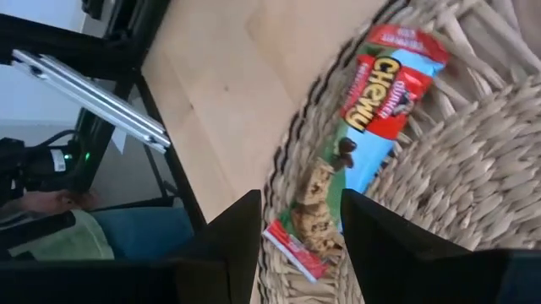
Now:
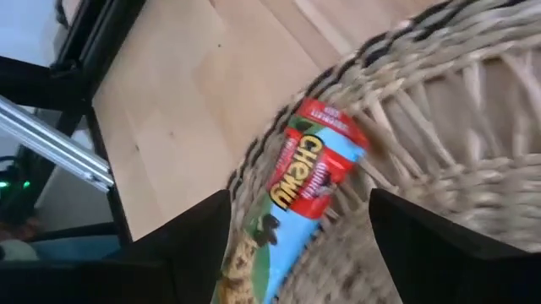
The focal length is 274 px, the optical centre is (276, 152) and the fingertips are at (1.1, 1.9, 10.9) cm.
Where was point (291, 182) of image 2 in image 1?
[367, 104]
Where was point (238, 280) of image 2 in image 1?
[314, 206]
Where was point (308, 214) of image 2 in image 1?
[386, 134]
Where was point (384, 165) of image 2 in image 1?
[459, 83]
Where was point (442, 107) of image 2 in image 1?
[528, 12]
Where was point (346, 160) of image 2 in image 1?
[425, 76]
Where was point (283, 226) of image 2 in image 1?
[360, 148]
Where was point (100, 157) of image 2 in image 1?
[155, 120]
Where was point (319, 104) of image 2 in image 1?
[391, 27]
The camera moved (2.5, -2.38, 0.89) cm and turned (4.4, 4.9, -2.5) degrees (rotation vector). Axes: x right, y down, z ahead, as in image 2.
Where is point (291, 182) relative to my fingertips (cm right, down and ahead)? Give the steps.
In image 1: (367, 104)
Lens distortion: small
Corrected for the turn = (367, 104) rotated by (-4.4, -4.9, 2.5) degrees = (342, 130)
Parallax in y = 130 - 182 = -52 px
Pixels from centre = 130 - 152 = -22 px
Depth = (focal length × move down - pixels from centre × move ahead) / parallax = (274 × (-2.38) - (-22) × 0.89) / (-52) = (-652.12 - (-19.58)) / (-52) = -632.54 / (-52) = 12.2 cm
Right of the camera = (x - centre x) × depth / focal length = (291 - 276) × 12.2 / 274 = 0.7 cm
Down from the camera = (y - centre y) × depth / focal length = (182 - 152) × 12.2 / 274 = 1.3 cm
From the fingertips = (right, down, depth) - fingertips = (0.7, 1.3, 12.2) - (1.1, 1.9, 10.9) = (-0.4, -0.6, 1.3) cm
Is that point where the fingertips would close? maybe
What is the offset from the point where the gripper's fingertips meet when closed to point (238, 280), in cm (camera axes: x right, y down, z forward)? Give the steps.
In image 1: (314, 206)
Lens distortion: small
Corrected for the turn = (314, 206) rotated by (-4.4, -4.9, 2.5) degrees = (288, 229)
Parallax in y = 229 - 280 = -51 px
Pixels from centre = 229 - 152 = 77 px
Depth = (focal length × move down - pixels from centre × move ahead) / parallax = (274 × (-2.38) - 77 × 0.89) / (-51) = (-652.12 - 68.53) / (-51) = -720.65 / (-51) = 14.1 cm
Right of the camera = (x - centre x) × depth / focal length = (238 - 276) × 14.1 / 274 = -2.0 cm
Down from the camera = (y - centre y) × depth / focal length = (280 - 152) × 14.1 / 274 = 6.6 cm
From the fingertips = (right, down, depth) - fingertips = (-2.0, 6.6, 14.1) - (1.1, 1.9, 10.9) = (-3.1, 4.7, 3.2) cm
Is that point where the fingertips would close? no
